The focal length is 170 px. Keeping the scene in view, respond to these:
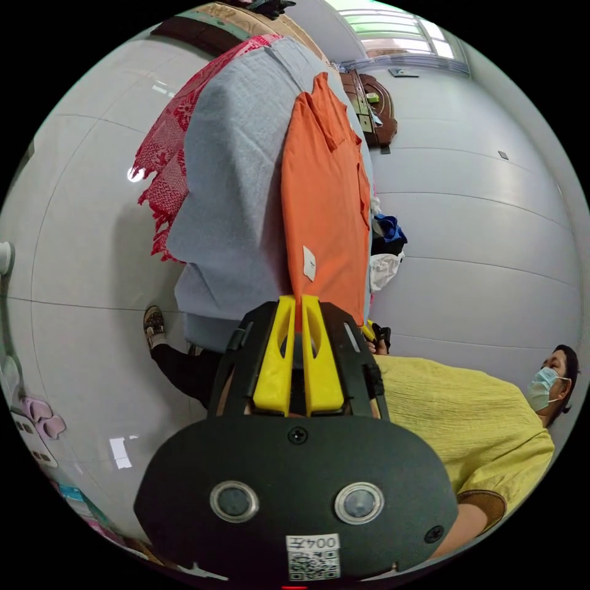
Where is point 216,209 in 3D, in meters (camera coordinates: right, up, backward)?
(-0.097, 0.110, -0.177)

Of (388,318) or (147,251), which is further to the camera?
(388,318)

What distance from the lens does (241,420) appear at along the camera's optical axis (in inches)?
1.95

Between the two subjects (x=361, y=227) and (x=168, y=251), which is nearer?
(x=168, y=251)

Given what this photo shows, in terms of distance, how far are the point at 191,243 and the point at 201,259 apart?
3.4 cm

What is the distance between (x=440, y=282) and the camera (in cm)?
101.8

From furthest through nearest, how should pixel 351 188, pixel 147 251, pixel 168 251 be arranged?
pixel 147 251 → pixel 351 188 → pixel 168 251

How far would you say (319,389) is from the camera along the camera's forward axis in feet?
0.218

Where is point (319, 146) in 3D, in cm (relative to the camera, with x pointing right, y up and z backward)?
(4.6, 32.8, -27.9)

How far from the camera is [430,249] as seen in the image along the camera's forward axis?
1.055 meters

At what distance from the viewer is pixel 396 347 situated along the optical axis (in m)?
1.177

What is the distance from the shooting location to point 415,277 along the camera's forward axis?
1.121m

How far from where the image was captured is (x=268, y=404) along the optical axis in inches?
2.39

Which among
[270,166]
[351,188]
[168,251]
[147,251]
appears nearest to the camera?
[270,166]

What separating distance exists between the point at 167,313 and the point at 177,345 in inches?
7.43

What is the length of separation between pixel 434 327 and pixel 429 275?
0.387 meters

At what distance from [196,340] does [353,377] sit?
71.0 cm

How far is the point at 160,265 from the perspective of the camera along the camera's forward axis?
0.698 metres

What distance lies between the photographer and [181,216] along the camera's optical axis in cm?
20.0

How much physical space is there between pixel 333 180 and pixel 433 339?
1.275 metres

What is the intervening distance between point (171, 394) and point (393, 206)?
207.2cm

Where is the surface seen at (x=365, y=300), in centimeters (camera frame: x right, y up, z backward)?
(34.7, 0.5, -84.4)

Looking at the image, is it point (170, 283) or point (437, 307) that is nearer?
point (170, 283)
